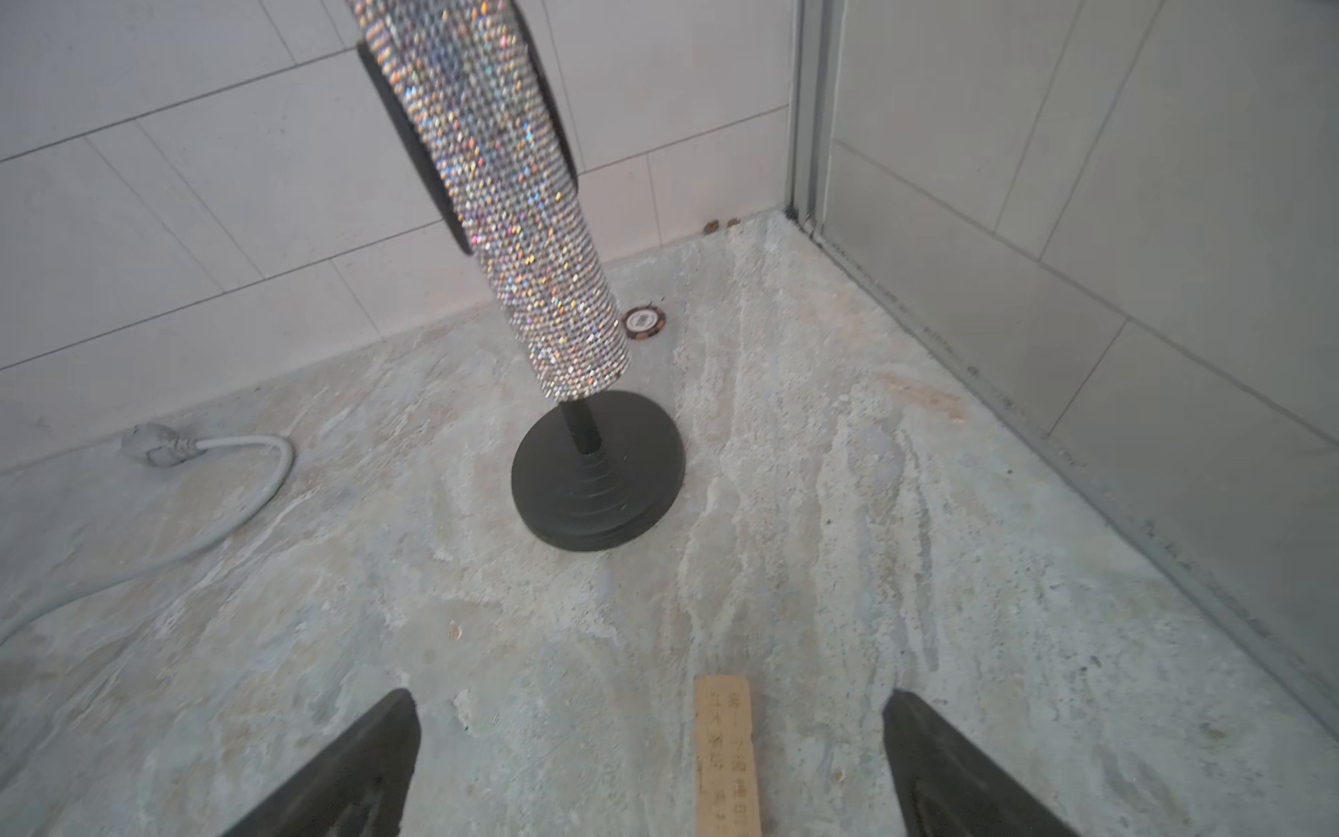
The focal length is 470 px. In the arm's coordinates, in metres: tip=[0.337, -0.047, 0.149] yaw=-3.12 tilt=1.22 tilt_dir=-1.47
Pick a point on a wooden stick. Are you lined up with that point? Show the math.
Wooden stick: pixel (724, 752)
Where the gripper would land if lowered vertically: (717, 804)
Gap right in the picture ≈ 0.004 m
Gap up in the picture ≈ 0.016 m
Picture right, in the arm's axes = (cos(yaw), sin(yaw)) = (cos(-3.12), sin(-3.12)) = (-1.000, -0.022)
Picture up, in the arm's axes = (-sin(yaw), cos(yaw)) = (0.022, -1.000)
Move = gap right * picture right + gap up * picture up = 0.004 * (-1.000, -0.022) + 0.016 * (0.022, -1.000) = (-0.004, -0.016) m
Goal = tip + move = (0.337, -0.047) + (-0.004, -0.016) = (0.333, -0.063) m
Length of the move = sqrt((-0.004)^2 + (-0.016)^2) = 0.016 m
Lined up (within 0.02 m)? 0.016 < 0.02, so yes
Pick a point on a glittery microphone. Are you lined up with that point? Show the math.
Glittery microphone: pixel (506, 180)
Where the gripper would land if lowered vertically: (717, 804)
Gap right in the picture ≈ -0.031 m
Gap up in the picture ≈ 0.111 m
Picture right, in the arm's axes = (cos(yaw), sin(yaw)) = (cos(-3.12), sin(-3.12)) = (-1.000, -0.022)
Picture up, in the arm's axes = (-sin(yaw), cos(yaw)) = (0.022, -1.000)
Move = gap right * picture right + gap up * picture up = -0.031 * (-1.000, -0.022) + 0.111 * (0.022, -1.000) = (0.033, -0.110) m
Goal = tip + move = (0.337, -0.047) + (0.033, -0.110) = (0.370, -0.157) m
Length of the move = sqrt(0.033^2 + (-0.110)^2) = 0.115 m
Lined up (within 0.02 m)? 0.115 >= 0.02, so no
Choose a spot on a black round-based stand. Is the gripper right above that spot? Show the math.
Black round-based stand: pixel (599, 470)
Where the gripper would land if lowered vertically: (717, 804)
Gap right in the picture ≈ -0.058 m
Gap up in the picture ≈ 0.153 m
Picture right, in the arm's axes = (cos(yaw), sin(yaw)) = (cos(-3.12), sin(-3.12)) = (-1.000, -0.022)
Picture up, in the arm's axes = (-sin(yaw), cos(yaw)) = (0.022, -1.000)
Move = gap right * picture right + gap up * picture up = -0.058 * (-1.000, -0.022) + 0.153 * (0.022, -1.000) = (0.061, -0.152) m
Goal = tip + move = (0.337, -0.047) + (0.061, -0.152) = (0.398, -0.199) m
Length of the move = sqrt(0.061^2 + (-0.152)^2) = 0.164 m
Lined up (within 0.02 m)? 0.164 >= 0.02, so no
